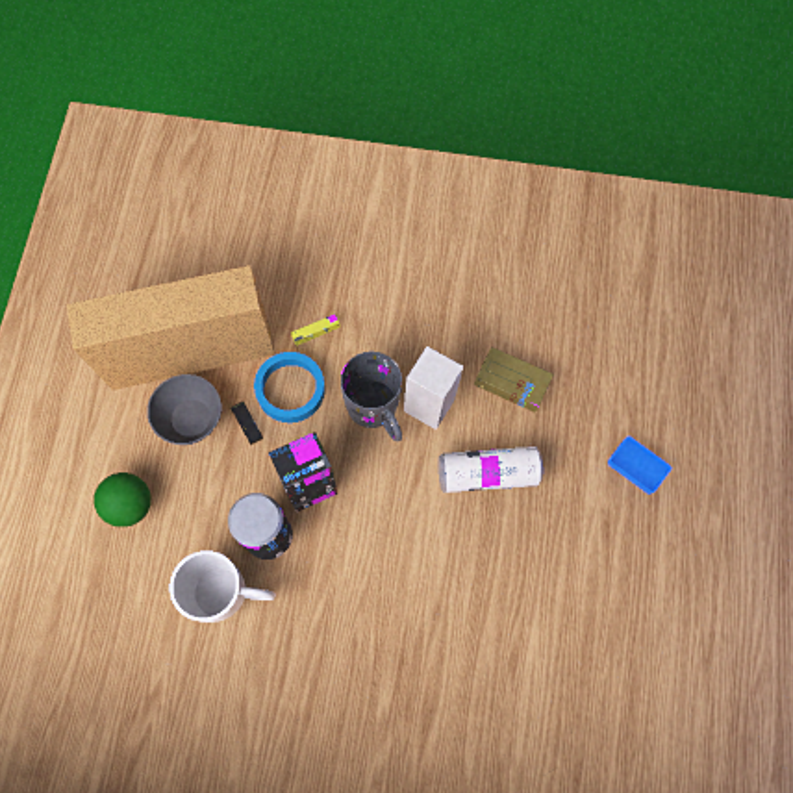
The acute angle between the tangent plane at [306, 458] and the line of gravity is 90 deg.
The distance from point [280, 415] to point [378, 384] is 6 in.
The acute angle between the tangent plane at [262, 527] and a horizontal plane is 1 deg.
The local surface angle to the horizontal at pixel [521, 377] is 0 deg.
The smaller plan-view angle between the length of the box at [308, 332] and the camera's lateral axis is 25 deg.
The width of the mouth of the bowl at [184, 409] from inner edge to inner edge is 4 in.
